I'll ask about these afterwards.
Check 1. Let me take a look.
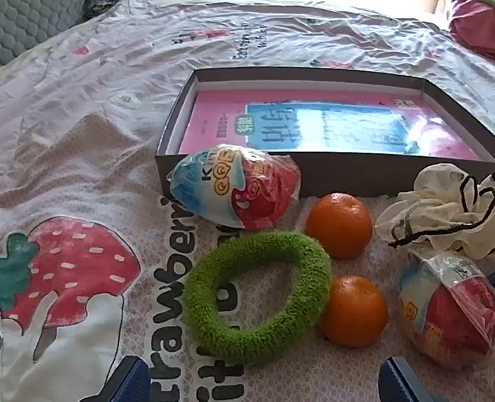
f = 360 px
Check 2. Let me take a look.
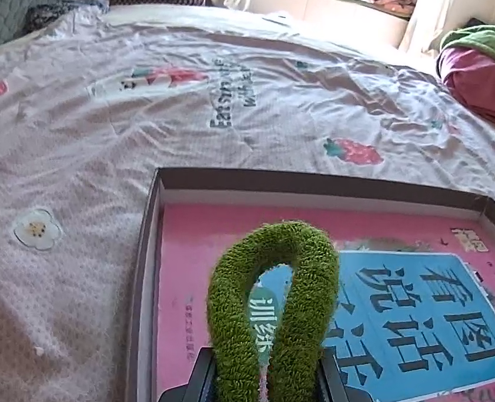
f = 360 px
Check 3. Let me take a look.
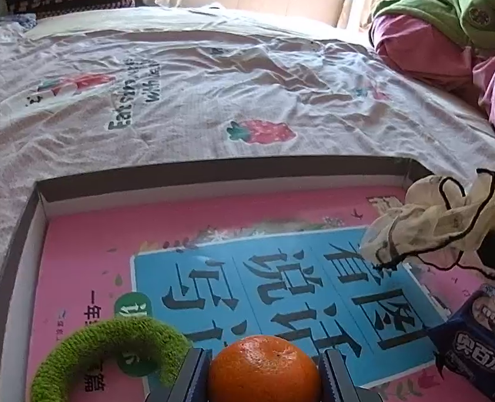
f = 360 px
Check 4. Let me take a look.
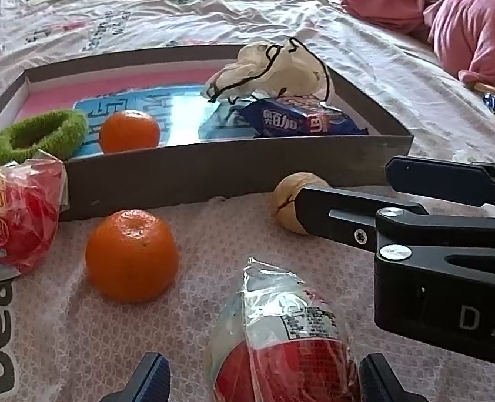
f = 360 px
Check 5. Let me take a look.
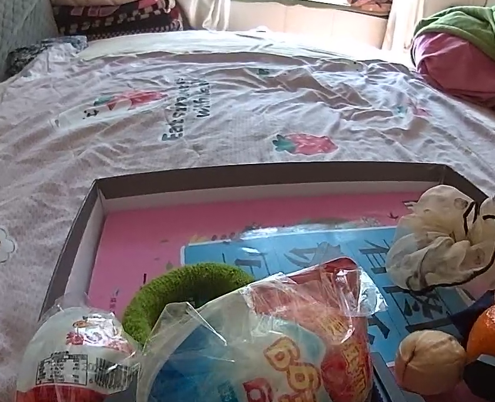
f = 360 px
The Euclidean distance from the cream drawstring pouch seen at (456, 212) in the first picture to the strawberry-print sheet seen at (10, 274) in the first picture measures 27.0 cm.
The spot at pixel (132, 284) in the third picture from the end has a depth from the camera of 18.7 cm.
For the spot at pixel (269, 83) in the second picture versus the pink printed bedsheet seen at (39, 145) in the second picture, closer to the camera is the pink printed bedsheet seen at (39, 145) in the second picture.
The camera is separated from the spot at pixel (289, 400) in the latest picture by 7.4 cm.
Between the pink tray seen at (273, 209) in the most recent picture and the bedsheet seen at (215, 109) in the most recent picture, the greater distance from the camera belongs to the bedsheet.
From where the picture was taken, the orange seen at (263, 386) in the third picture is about 9.5 cm away.
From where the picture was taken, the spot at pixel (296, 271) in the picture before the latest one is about 16.6 cm away.
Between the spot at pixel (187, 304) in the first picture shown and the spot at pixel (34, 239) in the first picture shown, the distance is 12.8 cm.
